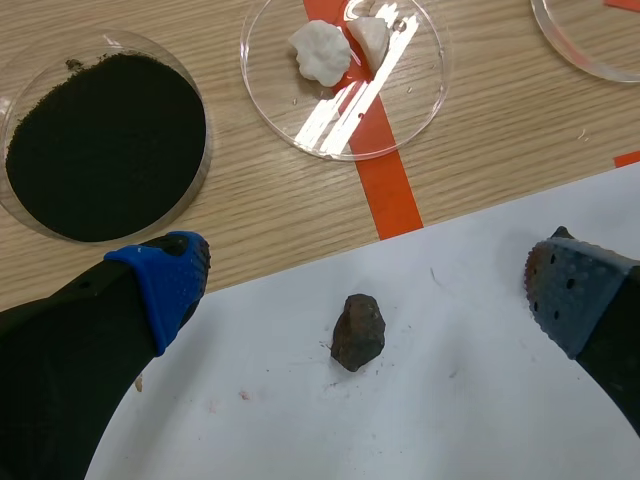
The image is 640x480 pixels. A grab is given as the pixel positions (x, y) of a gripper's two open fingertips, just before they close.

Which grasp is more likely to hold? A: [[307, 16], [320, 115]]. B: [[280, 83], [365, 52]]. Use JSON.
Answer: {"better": "A", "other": "blocked"}

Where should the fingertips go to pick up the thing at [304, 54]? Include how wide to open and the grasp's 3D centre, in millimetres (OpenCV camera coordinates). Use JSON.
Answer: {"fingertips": [[299, 2], [343, 125]], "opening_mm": 60, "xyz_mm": [-1, -81, 172]}

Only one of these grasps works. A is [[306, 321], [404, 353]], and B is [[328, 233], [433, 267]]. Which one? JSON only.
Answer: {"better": "A", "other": "misses"}

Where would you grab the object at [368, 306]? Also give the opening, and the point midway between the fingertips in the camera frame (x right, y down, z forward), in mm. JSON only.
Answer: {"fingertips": [[309, 317], [404, 344]], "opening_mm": 40, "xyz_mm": [14, 34, 158]}

